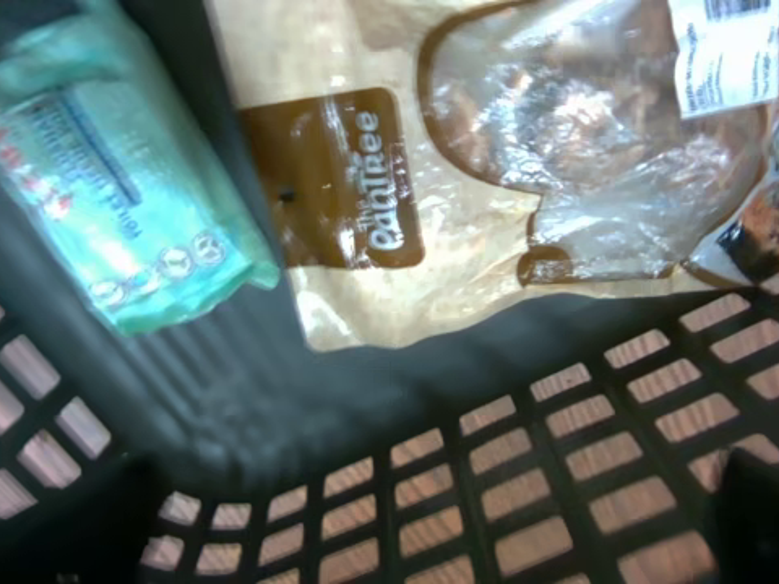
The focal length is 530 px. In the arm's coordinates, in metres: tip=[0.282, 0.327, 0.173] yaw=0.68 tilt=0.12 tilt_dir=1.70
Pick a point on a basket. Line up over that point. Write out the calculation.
Basket: at (416, 464)
Where the gripper would land: (386, 265)
Gap right in the picture ≈ 0.012 m
Gap up in the picture ≈ -0.090 m
Picture right, in the arm's axes = (cos(yaw), sin(yaw)) = (cos(0.68), sin(0.68)) = (0.778, 0.629)
Picture up, in the arm's axes = (-sin(yaw), cos(yaw)) = (-0.629, 0.778)
Move = gap right × picture right + gap up × picture up = 0.012 × (0.778, 0.629) + (-0.090) × (-0.629, 0.778) = (0.066, -0.062) m
New position = tip + move = (0.282, 0.327) + (0.066, -0.062) = (0.348, 0.265) m
Length of the move = √(0.066² + (-0.062)²) = 0.091 m
Lined up before the move (within 0.02 m)? 0.091 ≥ 0.02, so no
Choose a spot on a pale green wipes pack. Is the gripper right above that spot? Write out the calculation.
Pale green wipes pack: at (70, 112)
Where the gripper would land: (386, 265)
Gap right in the picture ≈ -0.112 m
Gap up in the picture ≈ 0.060 m
Picture right, in the arm's axes = (cos(yaw), sin(yaw)) = (cos(0.68), sin(0.68)) = (0.778, 0.629)
Picture up, in the arm's axes = (-sin(yaw), cos(yaw)) = (-0.629, 0.778)
Move = gap right × picture right + gap up × picture up = -0.112 × (0.778, 0.629) + 0.060 × (-0.629, 0.778) = (-0.125, -0.024) m
New position = tip + move = (0.282, 0.327) + (-0.125, -0.024) = (0.157, 0.303) m
Length of the move = √((-0.125)² + (-0.024)²) = 0.127 m
Lined up (within 0.02 m)? 0.127 ≥ 0.02, so no
